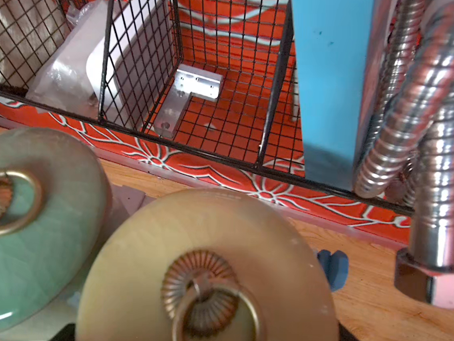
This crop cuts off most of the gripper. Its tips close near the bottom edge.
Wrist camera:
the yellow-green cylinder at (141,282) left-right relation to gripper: left
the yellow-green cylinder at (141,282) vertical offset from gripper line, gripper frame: up by 3 cm
